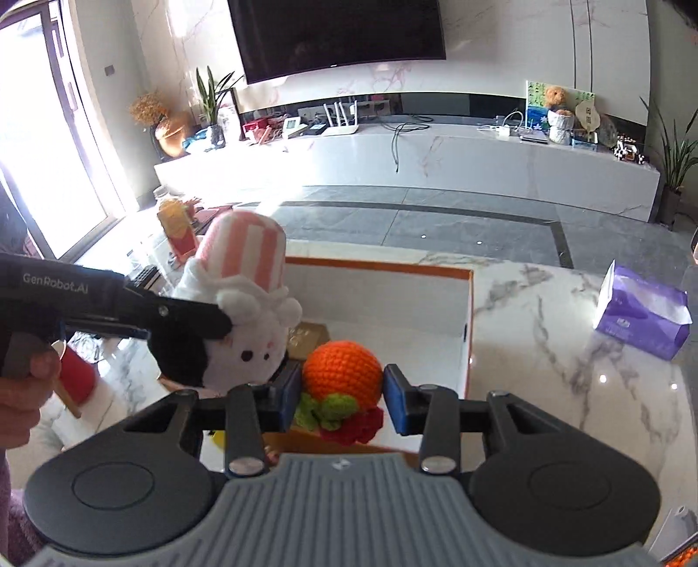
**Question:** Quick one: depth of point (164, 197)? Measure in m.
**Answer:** Point (164, 197) sits 0.60 meters from the camera.

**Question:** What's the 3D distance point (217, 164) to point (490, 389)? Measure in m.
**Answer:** The vector from point (217, 164) to point (490, 389) has a length of 2.19 meters.

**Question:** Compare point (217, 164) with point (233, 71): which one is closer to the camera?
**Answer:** Of the two, point (217, 164) and point (233, 71), the one nearest the camera is point (233, 71).

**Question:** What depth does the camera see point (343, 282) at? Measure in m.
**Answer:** Measured from the camera, point (343, 282) is 0.41 meters away.

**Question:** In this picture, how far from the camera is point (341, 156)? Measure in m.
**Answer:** The z-distance from the camera to point (341, 156) is 1.69 meters.

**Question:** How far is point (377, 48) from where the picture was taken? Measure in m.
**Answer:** The estimated depth of point (377, 48) from the camera is 1.30 meters.

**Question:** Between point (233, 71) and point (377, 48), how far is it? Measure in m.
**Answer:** A straight line from point (377, 48) to point (233, 71) would be 1.00 meters long.

